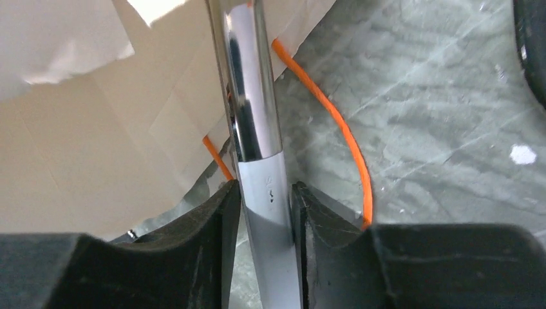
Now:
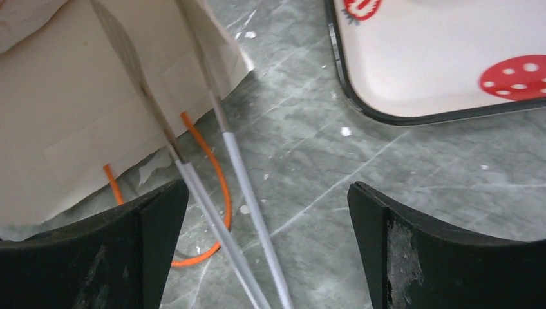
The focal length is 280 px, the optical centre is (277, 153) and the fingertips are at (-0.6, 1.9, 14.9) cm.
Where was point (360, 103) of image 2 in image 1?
out of view
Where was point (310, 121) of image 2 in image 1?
[438, 132]
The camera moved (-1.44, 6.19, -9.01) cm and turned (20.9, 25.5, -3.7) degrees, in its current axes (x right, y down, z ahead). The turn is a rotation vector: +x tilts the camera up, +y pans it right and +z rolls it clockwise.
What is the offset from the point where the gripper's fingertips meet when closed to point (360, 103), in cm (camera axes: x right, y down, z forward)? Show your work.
Same point in image 1: out of view, so can't triangulate
Depth ≈ 19.7 cm
Right of the camera = (x - centre x) · depth / focal length = (360 - 277) · 19.7 / 280 = 5.8 cm
Down from the camera = (y - centre y) · depth / focal length = (103 - 153) · 19.7 / 280 = -3.5 cm
Offset = (right, down, depth) - fingertips = (5.8, -3.5, 19.7) - (-0.6, 1.9, 14.9) = (6.4, -5.4, 4.8) cm
Between the fingers? no
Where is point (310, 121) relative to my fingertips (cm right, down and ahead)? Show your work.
Same point in image 1: (438, 132)
Lens distortion: small
Corrected for the turn = (438, 132) rotated by (-20.9, -25.5, 3.7) degrees = (299, 240)
Shift in y = 240 - 121 = 119 px
Pixels from centre = 240 - 153 = 87 px
Depth = (focal length · move down - pixels from centre · move ahead) / shift = (280 · 6.19 - 87 · (-9.01)) / 119 = (1733.2 - (-783.87)) / 119 = 2517.07 / 119 = 21.2 cm
Right of the camera = (x - centre x) · depth / focal length = (310 - 277) · 21.2 / 280 = 2.5 cm
Down from the camera = (y - centre y) · depth / focal length = (121 - 153) · 21.2 / 280 = -2.4 cm
Offset = (right, down, depth) - fingertips = (2.5, -2.4, 21.2) - (-0.6, 1.9, 14.9) = (3.1, -4.3, 6.3) cm
Between the fingers? no
